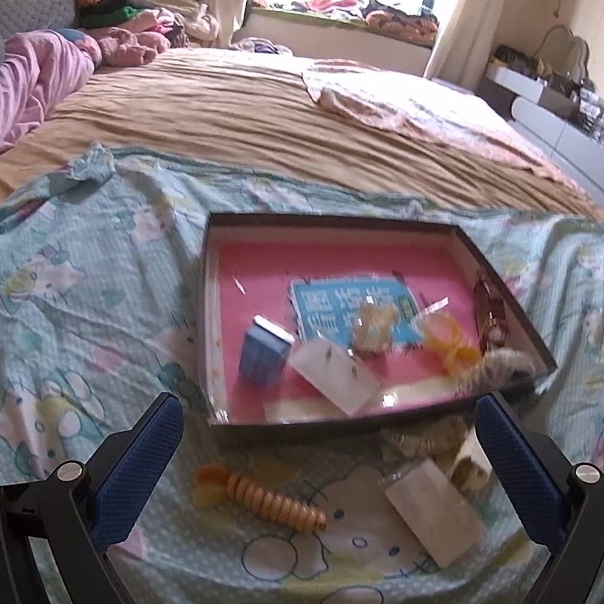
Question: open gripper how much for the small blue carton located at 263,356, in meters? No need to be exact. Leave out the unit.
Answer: 0.03

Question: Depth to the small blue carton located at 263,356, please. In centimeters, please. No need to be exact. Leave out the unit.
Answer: 24

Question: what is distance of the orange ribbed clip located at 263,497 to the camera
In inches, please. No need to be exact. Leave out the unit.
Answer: 7

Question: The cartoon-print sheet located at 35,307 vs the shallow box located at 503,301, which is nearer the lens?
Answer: cartoon-print sheet

